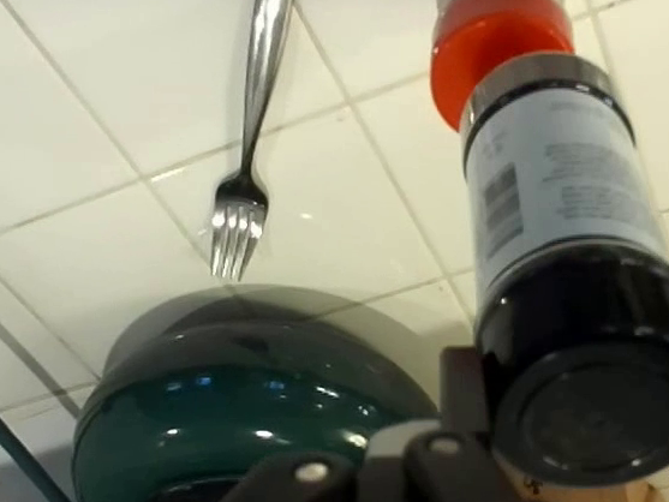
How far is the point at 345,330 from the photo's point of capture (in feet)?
1.59

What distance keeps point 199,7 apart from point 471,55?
169 millimetres

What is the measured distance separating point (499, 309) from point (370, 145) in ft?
0.83

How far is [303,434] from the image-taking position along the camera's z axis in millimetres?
432

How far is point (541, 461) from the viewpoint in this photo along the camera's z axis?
15.8cm

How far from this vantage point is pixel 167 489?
17.56 inches

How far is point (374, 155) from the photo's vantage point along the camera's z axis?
0.41m

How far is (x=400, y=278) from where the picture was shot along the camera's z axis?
1.497 ft

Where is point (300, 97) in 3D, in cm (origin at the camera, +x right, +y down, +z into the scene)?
(-1.4, -6.7, 39.8)

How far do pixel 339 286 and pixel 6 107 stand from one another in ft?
0.58

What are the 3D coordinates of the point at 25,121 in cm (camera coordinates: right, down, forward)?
(-13.9, -5.8, 42.7)

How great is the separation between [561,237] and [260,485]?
0.08m

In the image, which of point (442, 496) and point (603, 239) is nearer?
point (442, 496)

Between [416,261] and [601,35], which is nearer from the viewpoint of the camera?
[601,35]

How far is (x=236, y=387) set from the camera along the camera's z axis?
1.435 ft

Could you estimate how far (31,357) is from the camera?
0.53 m

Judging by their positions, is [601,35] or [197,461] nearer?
[601,35]

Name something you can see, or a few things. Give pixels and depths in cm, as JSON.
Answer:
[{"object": "spice jar", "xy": [560, 169], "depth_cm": 18.1}, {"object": "fork", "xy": [263, 59], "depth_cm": 38.1}, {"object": "dark green kettle", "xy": [233, 401], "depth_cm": 43.6}]
